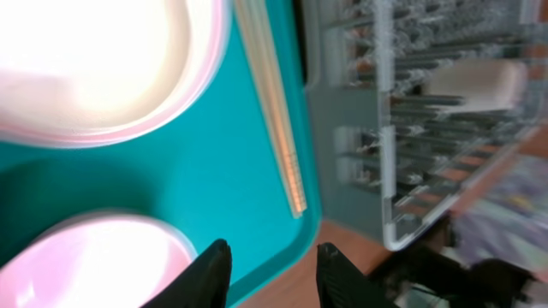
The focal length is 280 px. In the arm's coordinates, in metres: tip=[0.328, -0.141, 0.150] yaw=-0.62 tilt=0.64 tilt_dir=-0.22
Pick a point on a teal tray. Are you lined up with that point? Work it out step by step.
Teal tray: at (191, 175)
Where the gripper would land if it went straight down: (161, 160)
Offset right in the picture ≈ 0.023 m
Offset up in the picture ≈ -0.017 m
Picture right, in the arm's axes = (cos(yaw), sin(yaw)) = (cos(-0.62), sin(-0.62)) = (0.814, -0.581)
Picture up, in the arm's axes = (-sin(yaw), cos(yaw)) = (0.581, 0.814)
Move = offset right · picture right + offset up · picture up = 0.023 · (0.814, -0.581) + (-0.017) · (0.581, 0.814) = (0.009, -0.027) m
Target = tip + move = (0.328, -0.141) + (0.009, -0.027) = (0.337, -0.168) m
Distance to move = √(0.009² + (-0.027)²) = 0.028 m
Lined up (within 0.02 m)? 0.028 ≥ 0.02, so no
